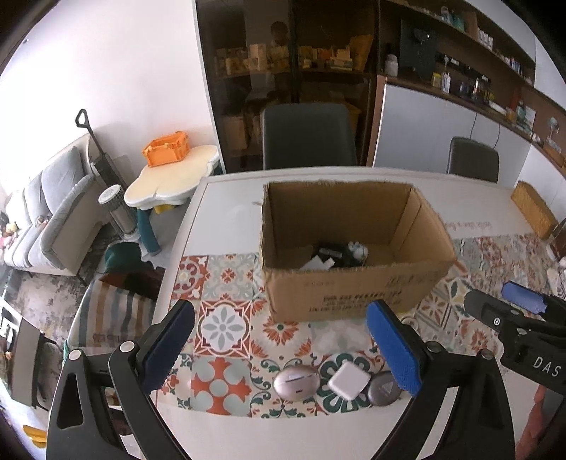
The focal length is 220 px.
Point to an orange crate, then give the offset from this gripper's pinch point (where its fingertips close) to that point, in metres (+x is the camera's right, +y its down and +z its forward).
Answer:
[166, 148], offset (-0.731, -0.626, 1.037)

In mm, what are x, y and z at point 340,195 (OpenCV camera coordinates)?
(88, -67, 308)

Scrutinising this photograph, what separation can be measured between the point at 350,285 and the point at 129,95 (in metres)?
1.786

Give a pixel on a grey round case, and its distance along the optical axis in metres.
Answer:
(384,387), 0.216 metres

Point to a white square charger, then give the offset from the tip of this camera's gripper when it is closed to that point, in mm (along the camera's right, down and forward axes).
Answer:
(348,380), offset (88, 146, 98)

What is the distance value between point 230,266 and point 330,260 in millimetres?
190

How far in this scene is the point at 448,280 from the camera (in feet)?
1.104

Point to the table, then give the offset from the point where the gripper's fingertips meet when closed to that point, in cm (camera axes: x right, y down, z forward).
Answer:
(230,198), offset (-12.7, -14.1, 40.4)

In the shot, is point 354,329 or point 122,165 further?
point 122,165

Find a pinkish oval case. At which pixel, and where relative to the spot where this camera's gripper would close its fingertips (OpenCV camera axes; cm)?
(296, 382), offset (2.0, 14.6, 10.4)

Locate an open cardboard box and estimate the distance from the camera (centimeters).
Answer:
(353, 279), 21.2 centimeters

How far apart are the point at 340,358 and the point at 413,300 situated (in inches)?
5.41

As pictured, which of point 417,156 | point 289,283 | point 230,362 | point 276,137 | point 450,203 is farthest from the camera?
point 417,156

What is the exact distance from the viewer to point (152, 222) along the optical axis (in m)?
1.604

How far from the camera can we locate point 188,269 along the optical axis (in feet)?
1.302

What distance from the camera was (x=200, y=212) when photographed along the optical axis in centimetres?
50.9

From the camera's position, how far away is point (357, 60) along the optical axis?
0.775 metres

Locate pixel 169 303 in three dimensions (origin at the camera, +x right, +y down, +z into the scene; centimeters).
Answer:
(-20.2, 11.4, 34.8)

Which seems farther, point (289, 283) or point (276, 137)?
point (276, 137)

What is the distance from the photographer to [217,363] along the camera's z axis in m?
0.280

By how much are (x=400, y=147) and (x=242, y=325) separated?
1.140 meters

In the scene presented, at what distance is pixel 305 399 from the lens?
0.227m

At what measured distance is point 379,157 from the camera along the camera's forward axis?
3.356 ft
